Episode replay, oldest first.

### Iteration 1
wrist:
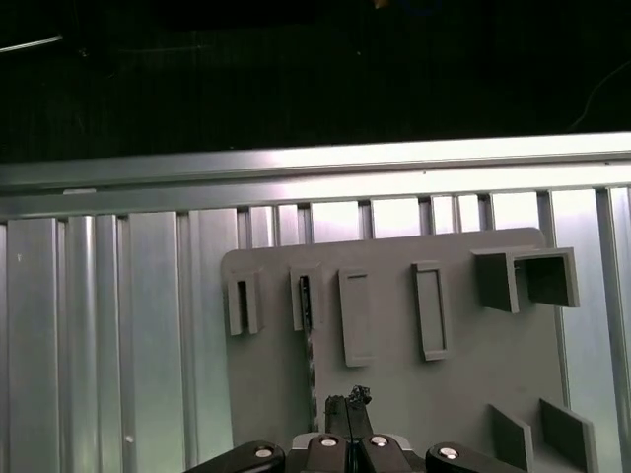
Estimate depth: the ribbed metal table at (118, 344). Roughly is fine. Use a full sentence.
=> Judging by eye, the ribbed metal table at (118, 344) is 25 centimetres from the camera.
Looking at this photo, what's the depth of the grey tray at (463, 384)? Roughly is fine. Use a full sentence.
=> In this image, the depth of the grey tray at (463, 384) is roughly 24 centimetres.
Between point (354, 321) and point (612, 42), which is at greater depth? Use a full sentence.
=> Measured from the camera, the farther of point (354, 321) and point (612, 42) is point (612, 42).
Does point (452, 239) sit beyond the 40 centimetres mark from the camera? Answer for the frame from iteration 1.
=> no

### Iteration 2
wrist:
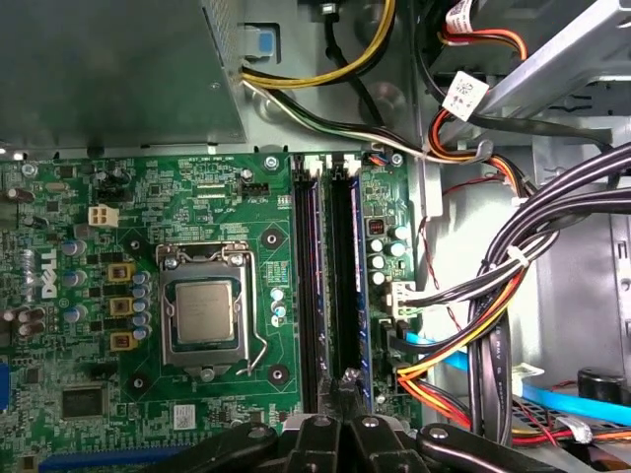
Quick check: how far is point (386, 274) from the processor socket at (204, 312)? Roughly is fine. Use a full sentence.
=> Point (386, 274) and the processor socket at (204, 312) sit about 10 centimetres from each other.
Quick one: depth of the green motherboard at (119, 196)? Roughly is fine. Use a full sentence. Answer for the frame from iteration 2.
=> Seen from the camera, the green motherboard at (119, 196) lies at a depth of 22 centimetres.
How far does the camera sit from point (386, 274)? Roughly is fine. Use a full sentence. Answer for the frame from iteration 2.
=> Point (386, 274) lies at roughly 22 centimetres from the camera.
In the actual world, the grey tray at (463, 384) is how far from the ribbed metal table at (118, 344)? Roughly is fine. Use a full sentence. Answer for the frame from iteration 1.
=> Between the grey tray at (463, 384) and the ribbed metal table at (118, 344), the distance is 22 centimetres.
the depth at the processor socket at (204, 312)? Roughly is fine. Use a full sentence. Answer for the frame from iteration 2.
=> The depth of the processor socket at (204, 312) is 21 centimetres.
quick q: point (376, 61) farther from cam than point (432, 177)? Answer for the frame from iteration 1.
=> yes
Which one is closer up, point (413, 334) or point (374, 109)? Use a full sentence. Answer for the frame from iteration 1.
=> Looking at point (413, 334) and point (374, 109), what sits nearer the lens is point (413, 334).
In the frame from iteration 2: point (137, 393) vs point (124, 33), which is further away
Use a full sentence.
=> For point (137, 393) versus point (124, 33), the deeper object is point (137, 393).
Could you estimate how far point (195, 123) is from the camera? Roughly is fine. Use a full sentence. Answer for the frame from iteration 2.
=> Point (195, 123) sits 20 centimetres from the camera.
